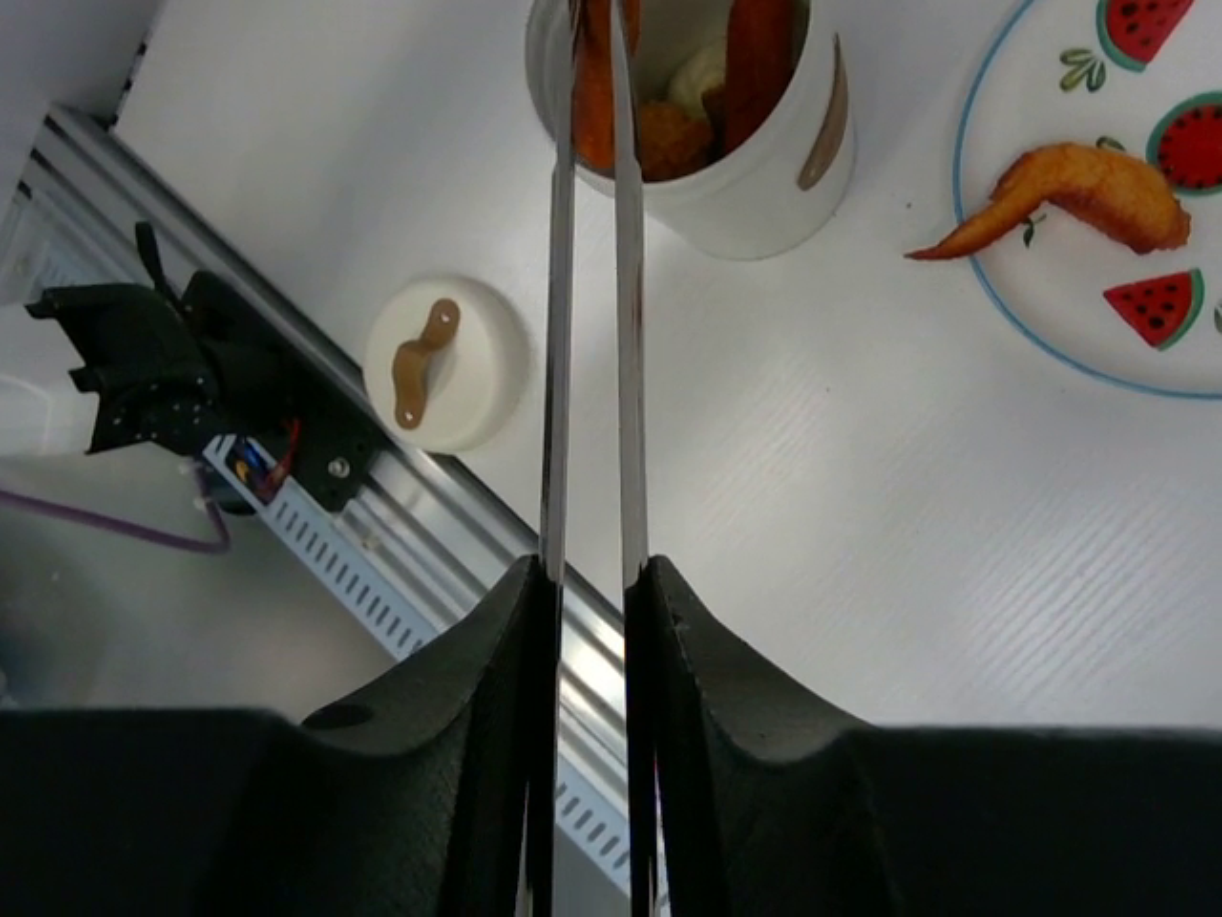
> If a tape measure were stretched from the beige ball at [697, 77] to the round white lid at [449, 363], which way would it unroll in the image, right or left?
left
> If someone pokes the right side of the round white lid at [449, 363] from the camera's perspective, does it slide farther or closer with respect to the beige ball at [697, 77]?
farther
> Turn the image a quarter turn anticlockwise: which of the beige ball at [697, 77] or the round white lid at [449, 363] is then nearer the left-hand edge?
the beige ball
